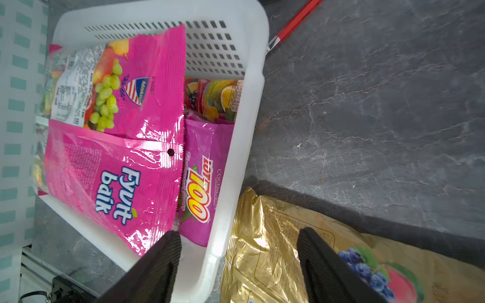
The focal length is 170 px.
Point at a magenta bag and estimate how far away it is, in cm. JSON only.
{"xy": [208, 137], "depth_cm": 16.5}
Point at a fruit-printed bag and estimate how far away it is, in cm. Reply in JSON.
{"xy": [113, 177], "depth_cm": 18.3}
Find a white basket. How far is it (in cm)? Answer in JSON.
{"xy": [226, 25], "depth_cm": 16.2}
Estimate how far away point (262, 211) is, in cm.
20.6
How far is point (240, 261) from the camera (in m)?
0.222
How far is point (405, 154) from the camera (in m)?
0.178
